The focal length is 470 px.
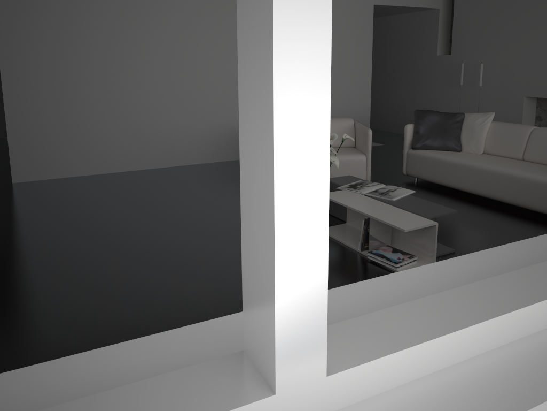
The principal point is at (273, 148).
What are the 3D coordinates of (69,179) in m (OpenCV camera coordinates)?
(-2.47, 0.37, 5.69)

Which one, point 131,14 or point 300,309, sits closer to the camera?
point 300,309

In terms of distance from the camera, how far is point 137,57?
5939 mm

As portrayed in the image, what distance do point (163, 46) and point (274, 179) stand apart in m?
5.83

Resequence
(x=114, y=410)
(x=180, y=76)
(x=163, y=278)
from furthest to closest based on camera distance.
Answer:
1. (x=180, y=76)
2. (x=163, y=278)
3. (x=114, y=410)

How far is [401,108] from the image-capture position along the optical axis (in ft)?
29.7

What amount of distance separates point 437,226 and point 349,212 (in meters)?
0.94

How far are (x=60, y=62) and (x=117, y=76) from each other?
667 mm

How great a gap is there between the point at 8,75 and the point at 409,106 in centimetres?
660

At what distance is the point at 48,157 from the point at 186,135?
5.63 ft

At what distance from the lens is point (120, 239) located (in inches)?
147

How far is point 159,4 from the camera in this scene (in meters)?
5.96

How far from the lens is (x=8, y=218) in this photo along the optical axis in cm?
426

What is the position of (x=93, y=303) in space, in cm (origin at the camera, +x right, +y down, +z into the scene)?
(-105, 90, 273)

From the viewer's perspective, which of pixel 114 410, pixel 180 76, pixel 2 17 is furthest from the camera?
pixel 180 76

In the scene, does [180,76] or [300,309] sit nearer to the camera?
[300,309]

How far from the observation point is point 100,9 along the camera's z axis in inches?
223

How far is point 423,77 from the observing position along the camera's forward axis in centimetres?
848

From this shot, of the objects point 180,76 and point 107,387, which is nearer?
point 107,387

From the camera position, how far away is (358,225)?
3881 mm

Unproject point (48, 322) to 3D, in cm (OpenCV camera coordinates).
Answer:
(-121, 93, 253)

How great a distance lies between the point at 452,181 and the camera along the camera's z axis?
4.92m

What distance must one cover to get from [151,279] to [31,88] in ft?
11.6
